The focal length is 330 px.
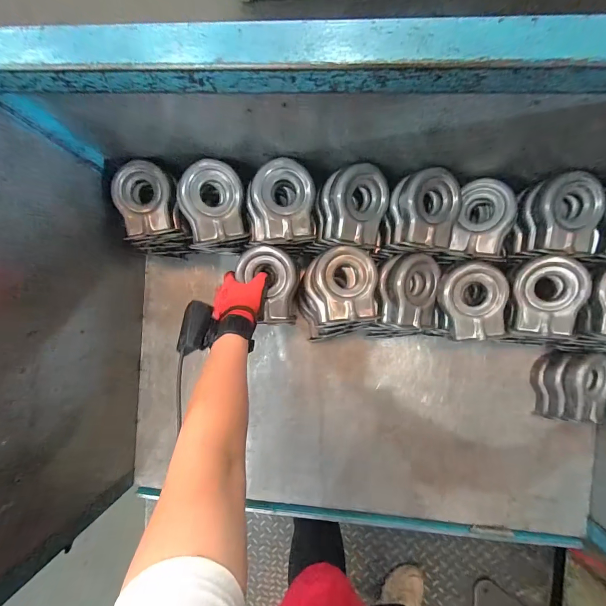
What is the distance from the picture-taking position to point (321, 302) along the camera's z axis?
1.759ft

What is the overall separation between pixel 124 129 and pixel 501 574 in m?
1.407

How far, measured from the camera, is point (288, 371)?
676 mm

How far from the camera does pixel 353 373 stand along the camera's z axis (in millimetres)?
664

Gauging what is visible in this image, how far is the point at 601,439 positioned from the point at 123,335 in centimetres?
93.7

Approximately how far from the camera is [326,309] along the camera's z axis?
0.531 m

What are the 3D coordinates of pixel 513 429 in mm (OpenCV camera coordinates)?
(406, 248, 648)

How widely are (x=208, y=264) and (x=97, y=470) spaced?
43.3 cm

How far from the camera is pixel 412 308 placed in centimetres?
55.1

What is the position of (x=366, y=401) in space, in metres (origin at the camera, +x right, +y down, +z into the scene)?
(0.126, 0.202, 0.663)

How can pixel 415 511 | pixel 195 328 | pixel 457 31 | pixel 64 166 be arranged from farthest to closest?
pixel 415 511 > pixel 64 166 > pixel 195 328 > pixel 457 31

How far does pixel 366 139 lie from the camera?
0.528 m

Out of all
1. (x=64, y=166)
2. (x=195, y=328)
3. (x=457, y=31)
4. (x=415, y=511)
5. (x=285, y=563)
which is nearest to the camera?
(x=457, y=31)

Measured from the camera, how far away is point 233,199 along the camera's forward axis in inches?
20.97

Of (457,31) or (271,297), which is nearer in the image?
(457,31)

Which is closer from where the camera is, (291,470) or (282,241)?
(282,241)

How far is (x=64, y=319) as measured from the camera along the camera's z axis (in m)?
0.495

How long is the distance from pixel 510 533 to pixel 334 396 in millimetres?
417

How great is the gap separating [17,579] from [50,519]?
0.227 feet

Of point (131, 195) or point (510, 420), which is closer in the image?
point (131, 195)

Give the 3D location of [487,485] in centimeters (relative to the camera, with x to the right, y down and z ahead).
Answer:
(35.7, 35.8, 64.3)

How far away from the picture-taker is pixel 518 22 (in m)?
0.285

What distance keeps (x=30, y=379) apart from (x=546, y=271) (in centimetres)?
75.4
